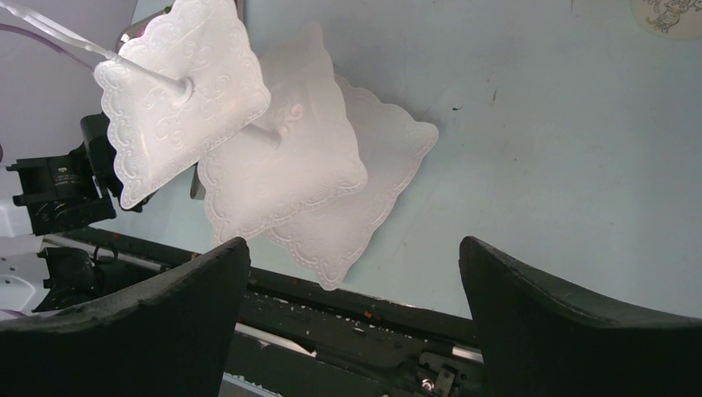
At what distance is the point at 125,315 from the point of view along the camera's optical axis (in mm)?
71

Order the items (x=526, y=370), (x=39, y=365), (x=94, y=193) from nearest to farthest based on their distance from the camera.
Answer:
(x=39, y=365) < (x=526, y=370) < (x=94, y=193)

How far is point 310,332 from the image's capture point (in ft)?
1.548

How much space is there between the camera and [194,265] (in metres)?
0.106

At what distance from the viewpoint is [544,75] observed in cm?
41.9

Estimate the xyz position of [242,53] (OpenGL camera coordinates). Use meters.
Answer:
(-0.080, 0.106, -0.256)

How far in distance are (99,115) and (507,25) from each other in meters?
0.494

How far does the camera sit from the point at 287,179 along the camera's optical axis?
374 millimetres

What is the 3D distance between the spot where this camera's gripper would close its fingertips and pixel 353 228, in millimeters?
323

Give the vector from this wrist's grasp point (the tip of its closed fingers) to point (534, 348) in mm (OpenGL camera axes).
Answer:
(45, -19, 63)

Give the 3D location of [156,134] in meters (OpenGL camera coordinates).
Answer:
(-0.160, 0.052, -0.286)

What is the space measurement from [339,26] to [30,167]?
437mm

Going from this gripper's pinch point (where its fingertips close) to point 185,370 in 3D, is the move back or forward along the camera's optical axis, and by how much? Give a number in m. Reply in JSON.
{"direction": "back", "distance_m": 0.055}

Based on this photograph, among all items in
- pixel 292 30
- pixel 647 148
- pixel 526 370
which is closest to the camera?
pixel 526 370

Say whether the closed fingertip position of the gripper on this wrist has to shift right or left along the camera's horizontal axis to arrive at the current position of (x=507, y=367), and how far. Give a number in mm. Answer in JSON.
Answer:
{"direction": "right", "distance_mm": 45}

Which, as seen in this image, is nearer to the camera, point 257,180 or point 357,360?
point 257,180

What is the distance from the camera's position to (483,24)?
0.462 m

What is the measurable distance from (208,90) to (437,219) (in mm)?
291

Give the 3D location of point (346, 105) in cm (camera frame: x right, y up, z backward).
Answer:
(-1.1, 13.4, -51.1)

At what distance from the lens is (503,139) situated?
424 mm

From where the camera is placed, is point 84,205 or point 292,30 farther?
point 292,30

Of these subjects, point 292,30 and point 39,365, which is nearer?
point 39,365

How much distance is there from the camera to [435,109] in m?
0.464

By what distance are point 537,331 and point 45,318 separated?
104 mm

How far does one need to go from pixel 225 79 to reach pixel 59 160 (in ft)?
0.881

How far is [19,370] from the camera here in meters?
0.052

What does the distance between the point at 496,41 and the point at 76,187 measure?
0.525 meters
